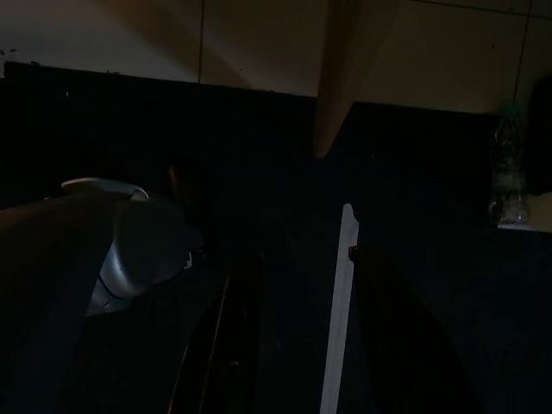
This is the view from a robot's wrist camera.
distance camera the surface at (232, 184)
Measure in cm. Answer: 61.3 cm
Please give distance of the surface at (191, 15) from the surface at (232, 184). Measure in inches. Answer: 11.5 in
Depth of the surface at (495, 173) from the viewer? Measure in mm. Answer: 626 mm
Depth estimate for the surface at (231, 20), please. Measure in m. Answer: 0.591 m
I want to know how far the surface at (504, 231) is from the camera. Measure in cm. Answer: 66.1 cm
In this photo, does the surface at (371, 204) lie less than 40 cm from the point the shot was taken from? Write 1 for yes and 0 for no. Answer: 0
